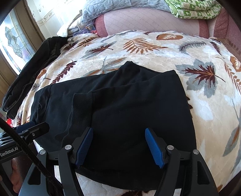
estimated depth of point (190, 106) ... 0.133 metres
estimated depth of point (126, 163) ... 0.097 metres
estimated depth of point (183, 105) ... 0.118 metres
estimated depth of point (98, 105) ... 0.149 metres
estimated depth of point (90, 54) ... 0.354 metres
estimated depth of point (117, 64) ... 0.256 metres
